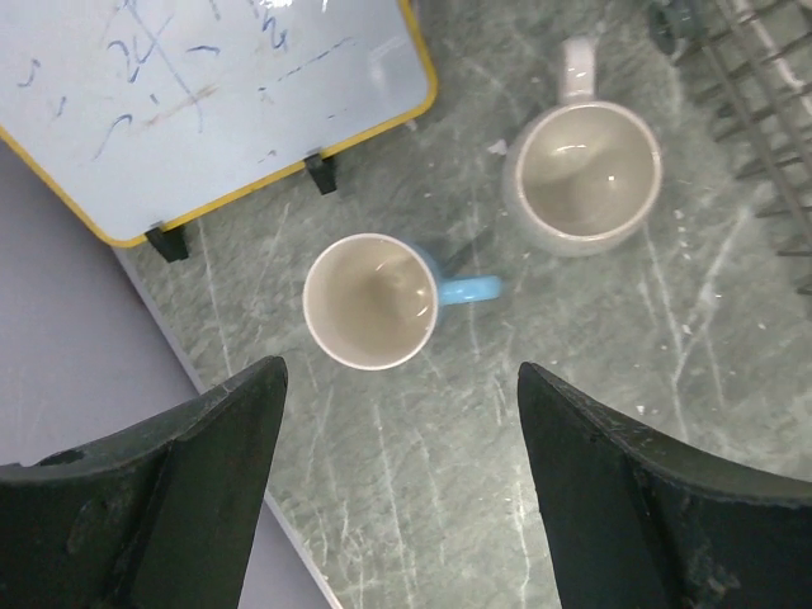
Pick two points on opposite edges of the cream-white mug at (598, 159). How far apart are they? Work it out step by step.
Actual size ≈ 8.0 cm
Endpoints: (529, 124), (659, 190)
Size in the image = √((659 - 529)² + (190 - 124)²) = 146 px
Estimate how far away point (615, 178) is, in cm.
33.1
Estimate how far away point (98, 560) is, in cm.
6.0
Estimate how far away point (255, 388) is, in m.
0.117
